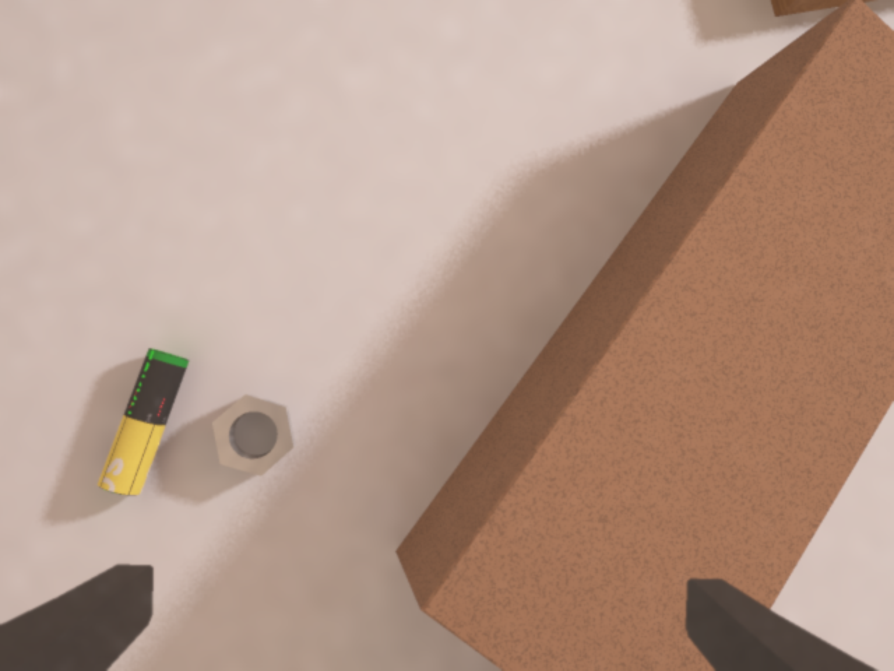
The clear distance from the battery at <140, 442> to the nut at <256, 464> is 1.6cm.
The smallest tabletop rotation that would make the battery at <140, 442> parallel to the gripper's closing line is 74°.
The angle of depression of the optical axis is 78°.
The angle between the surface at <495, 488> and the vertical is 0°.
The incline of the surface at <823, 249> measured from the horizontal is 0°.
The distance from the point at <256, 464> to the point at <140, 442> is 4.0cm.
